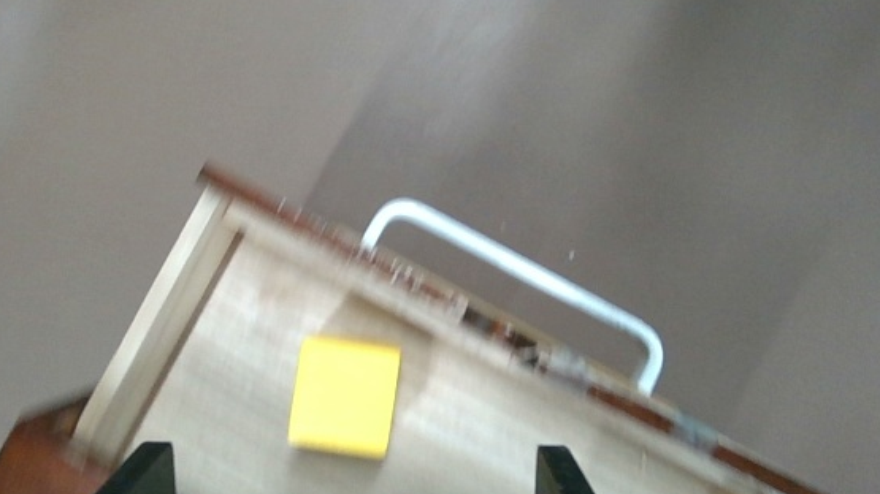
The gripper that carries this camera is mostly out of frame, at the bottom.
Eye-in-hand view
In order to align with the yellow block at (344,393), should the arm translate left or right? left
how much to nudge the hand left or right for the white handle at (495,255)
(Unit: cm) right by 8.7 cm
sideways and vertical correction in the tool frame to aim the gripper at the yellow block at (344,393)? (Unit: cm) left by 1.4 cm, down by 2.1 cm
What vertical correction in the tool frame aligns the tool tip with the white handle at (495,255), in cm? up by 2.8 cm
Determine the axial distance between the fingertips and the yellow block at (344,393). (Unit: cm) 13.3 cm
